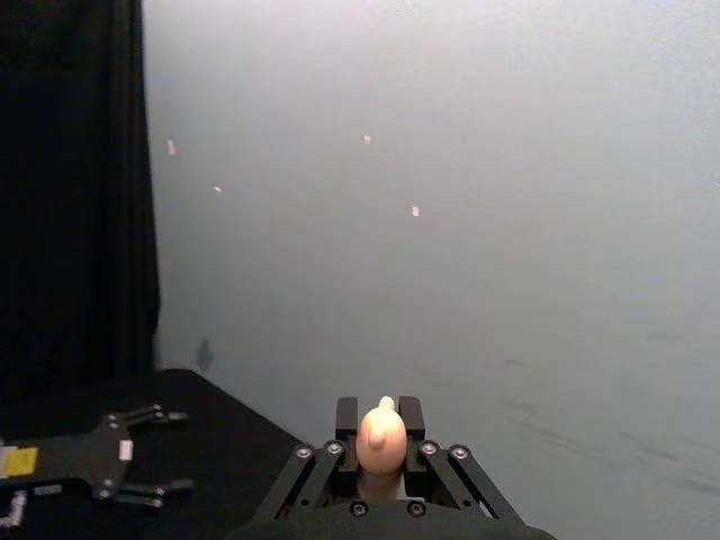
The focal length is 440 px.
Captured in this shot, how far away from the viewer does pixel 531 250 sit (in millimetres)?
416

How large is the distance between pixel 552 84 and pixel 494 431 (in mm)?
340

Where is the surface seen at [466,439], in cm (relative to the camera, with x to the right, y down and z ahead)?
(11.9, 18.5, 48.3)

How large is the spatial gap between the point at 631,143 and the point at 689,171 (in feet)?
0.15

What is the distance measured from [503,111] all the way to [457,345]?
0.797 feet

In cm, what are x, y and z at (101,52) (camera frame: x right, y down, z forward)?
(-52.0, -44.4, 89.3)

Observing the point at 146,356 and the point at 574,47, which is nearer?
the point at 574,47

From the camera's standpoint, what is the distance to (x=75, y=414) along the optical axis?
712 mm

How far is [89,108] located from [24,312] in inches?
16.78

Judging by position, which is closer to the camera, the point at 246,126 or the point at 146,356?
the point at 246,126

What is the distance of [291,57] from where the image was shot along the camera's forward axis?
24.51 inches

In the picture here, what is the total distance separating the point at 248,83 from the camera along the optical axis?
700mm

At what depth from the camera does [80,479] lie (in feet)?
1.20

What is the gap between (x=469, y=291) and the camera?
18.27 inches

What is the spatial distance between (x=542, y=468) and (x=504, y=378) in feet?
0.30

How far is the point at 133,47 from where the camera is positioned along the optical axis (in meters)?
0.92

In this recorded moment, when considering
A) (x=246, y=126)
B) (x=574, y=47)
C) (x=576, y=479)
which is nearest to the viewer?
(x=574, y=47)

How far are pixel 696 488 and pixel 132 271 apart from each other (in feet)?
3.23

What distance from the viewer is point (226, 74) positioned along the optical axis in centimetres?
73.7

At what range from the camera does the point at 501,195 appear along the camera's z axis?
0.43m

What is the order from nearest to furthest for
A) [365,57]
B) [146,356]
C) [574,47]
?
[574,47] → [365,57] → [146,356]

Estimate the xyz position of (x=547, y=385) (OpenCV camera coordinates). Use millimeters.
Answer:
(179, 109, 416)

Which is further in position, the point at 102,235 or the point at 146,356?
the point at 146,356
